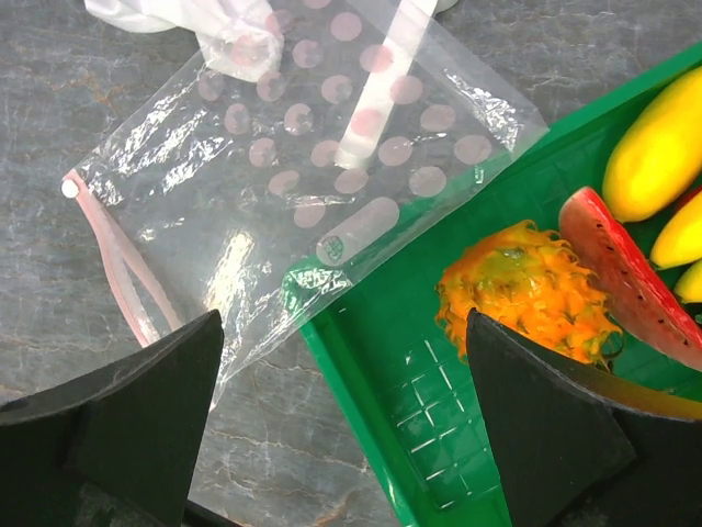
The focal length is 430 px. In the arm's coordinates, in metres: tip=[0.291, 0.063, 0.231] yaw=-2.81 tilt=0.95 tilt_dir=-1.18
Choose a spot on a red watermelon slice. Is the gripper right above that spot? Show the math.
Red watermelon slice: at (625, 269)
Going straight down, the gripper lands at: (367, 311)
Gap right in the picture ~ 0.181 m
Gap up in the picture ~ 0.030 m
Picture right, in the arm's axes = (cos(yaw), sin(yaw)) = (cos(-2.81), sin(-2.81)) = (-0.946, -0.326)
Picture up, in the arm's axes = (-sin(yaw), cos(yaw)) = (0.326, -0.946)
Move = gap right * picture right + gap up * picture up = 0.181 * (-0.946, -0.326) + 0.030 * (0.326, -0.946) = (-0.161, -0.087) m
Goal = tip + move = (0.291, 0.063) + (-0.161, -0.087) = (0.130, -0.024) m
Distance to move = sqrt((-0.161)**2 + (-0.087)**2) = 0.183 m
Lined up (within 0.02 m)? 0.183 >= 0.02, so no
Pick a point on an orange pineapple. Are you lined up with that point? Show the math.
Orange pineapple: at (527, 288)
Going straight down, the gripper lands at: (367, 311)
Gap right in the picture ~ 0.099 m
Gap up in the picture ~ 0.016 m
Picture right, in the arm's axes = (cos(yaw), sin(yaw)) = (cos(-2.81), sin(-2.81)) = (-0.946, -0.326)
Picture up, in the arm's axes = (-sin(yaw), cos(yaw)) = (0.326, -0.946)
Move = gap right * picture right + gap up * picture up = 0.099 * (-0.946, -0.326) + 0.016 * (0.326, -0.946) = (-0.088, -0.047) m
Goal = tip + move = (0.291, 0.063) + (-0.088, -0.047) = (0.203, 0.016) m
Distance to move = sqrt((-0.088)**2 + (-0.047)**2) = 0.100 m
Lined up (within 0.02 m)? 0.100 >= 0.02, so no
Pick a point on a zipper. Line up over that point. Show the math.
Zipper: at (126, 275)
Going straight down, the gripper lands at: (367, 311)
Gap right in the picture ~ -0.216 m
Gap up in the picture ~ 0.032 m
Picture right, in the arm's axes = (cos(yaw), sin(yaw)) = (cos(-2.81), sin(-2.81)) = (-0.946, -0.326)
Picture up, in the arm's axes = (-sin(yaw), cos(yaw)) = (0.326, -0.946)
Move = gap right * picture right + gap up * picture up = -0.216 * (-0.946, -0.326) + 0.032 * (0.326, -0.946) = (0.215, 0.040) m
Goal = tip + move = (0.291, 0.063) + (0.215, 0.040) = (0.506, 0.103) m
Distance to move = sqrt(0.215**2 + 0.040**2) = 0.219 m
Lined up already (within 0.02 m)? 0.219 >= 0.02, so no
